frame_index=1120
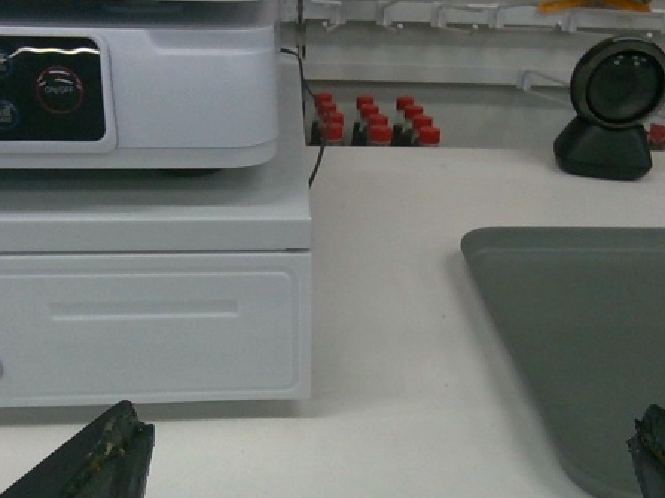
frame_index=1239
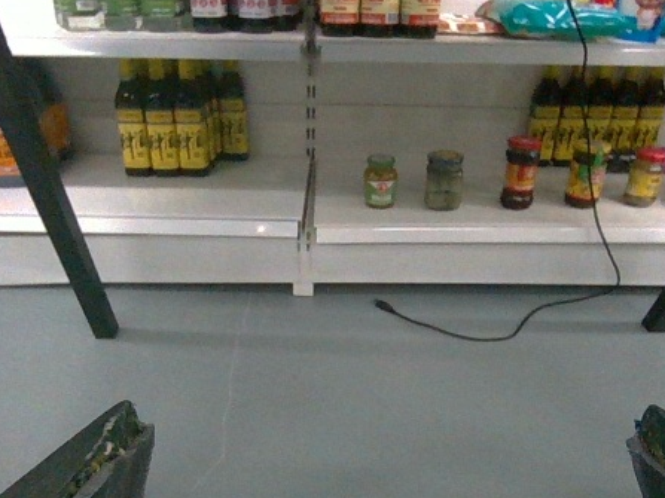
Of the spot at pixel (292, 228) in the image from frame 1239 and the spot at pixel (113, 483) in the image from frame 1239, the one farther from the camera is the spot at pixel (292, 228) in the image from frame 1239.
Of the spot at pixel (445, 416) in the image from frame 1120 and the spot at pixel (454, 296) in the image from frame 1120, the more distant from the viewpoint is the spot at pixel (454, 296) in the image from frame 1120.
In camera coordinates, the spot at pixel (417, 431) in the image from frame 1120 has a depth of 0.290 meters.
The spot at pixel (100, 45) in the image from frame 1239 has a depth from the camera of 1.037 meters.
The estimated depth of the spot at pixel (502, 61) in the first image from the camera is 1.124 meters.
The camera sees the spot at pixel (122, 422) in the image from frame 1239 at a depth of 0.091 meters.
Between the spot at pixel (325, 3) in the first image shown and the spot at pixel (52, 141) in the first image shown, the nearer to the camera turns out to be the spot at pixel (52, 141) in the first image shown.
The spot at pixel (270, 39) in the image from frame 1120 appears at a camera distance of 0.241 meters.
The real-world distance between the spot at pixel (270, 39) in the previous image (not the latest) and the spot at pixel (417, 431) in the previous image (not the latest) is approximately 0.192 meters.
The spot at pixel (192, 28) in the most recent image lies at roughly 1.138 meters from the camera.
